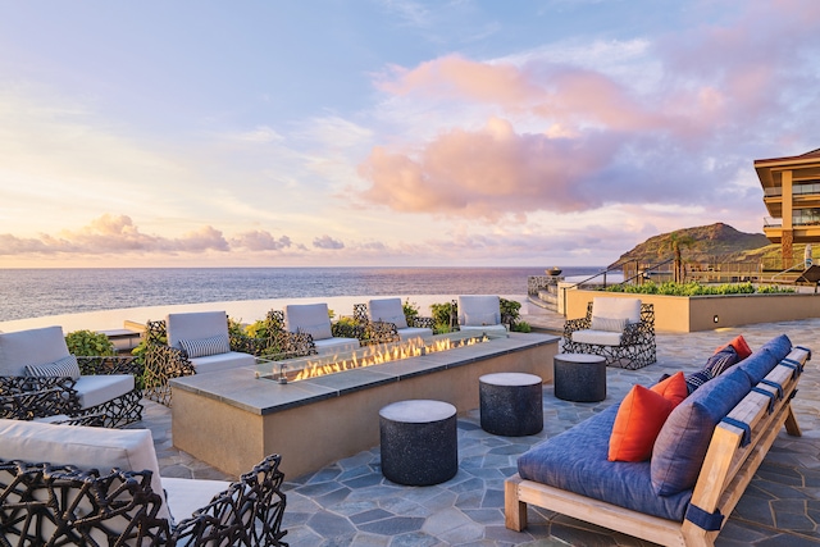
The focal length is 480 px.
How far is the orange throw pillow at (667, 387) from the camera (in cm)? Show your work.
Edge pixels: (658, 394), (683, 372)
Actual size ≈ 18.8 cm
Apparent size = √((683 − 658)² + (394 − 372)²) = 33 px
Distance from the camera = focal length × actual size ÷ apparent size = 480 × 18.8 ÷ 33 = 273.5 cm
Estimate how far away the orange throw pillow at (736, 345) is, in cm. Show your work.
Edge pixels: (714, 353), (743, 336)
Actual size ≈ 26.2 cm
Apparent size = √((743 − 714)² + (353 − 336)²) = 34 px
Distance from the camera = focal length × actual size ÷ apparent size = 480 × 26.2 ÷ 34 = 369.9 cm
